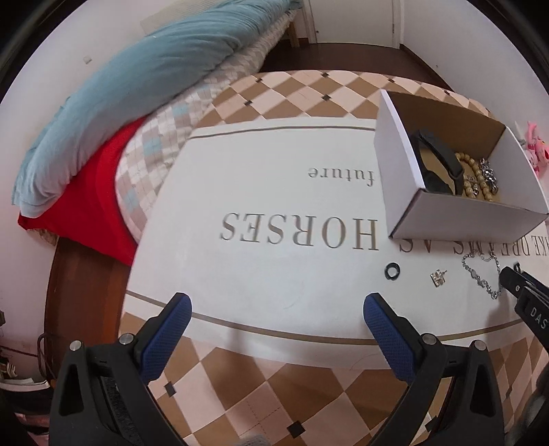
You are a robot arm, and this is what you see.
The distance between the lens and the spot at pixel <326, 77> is 283 mm.
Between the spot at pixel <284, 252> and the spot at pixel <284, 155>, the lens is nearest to the spot at pixel <284, 252>.
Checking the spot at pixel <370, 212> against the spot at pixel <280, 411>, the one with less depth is the spot at pixel <280, 411>.
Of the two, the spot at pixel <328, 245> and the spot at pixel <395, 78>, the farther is the spot at pixel <395, 78>.
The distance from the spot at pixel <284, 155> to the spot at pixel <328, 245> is 113 mm.
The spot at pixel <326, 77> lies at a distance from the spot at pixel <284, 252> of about 315 mm.
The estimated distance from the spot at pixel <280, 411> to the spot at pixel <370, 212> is 185 mm.
